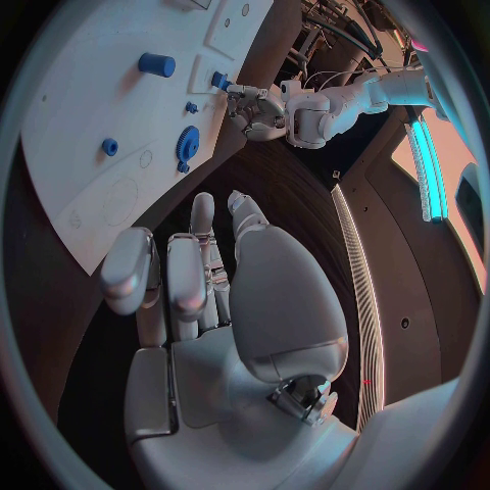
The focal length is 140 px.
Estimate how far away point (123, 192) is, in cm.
14.7
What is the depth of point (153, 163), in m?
0.18
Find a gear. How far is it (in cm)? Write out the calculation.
Location: (188, 142)
Edge pixels: (177, 171), (195, 126)
Size in the image = sqrt((195 - 177)^2 + (171 - 126)^2) = 48 px
Actual size: about 8.2 cm
Distance from the camera = focal length * actual size / size in the image = 140 * 8.2 / 48 = 23.9 cm
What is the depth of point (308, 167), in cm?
229.9
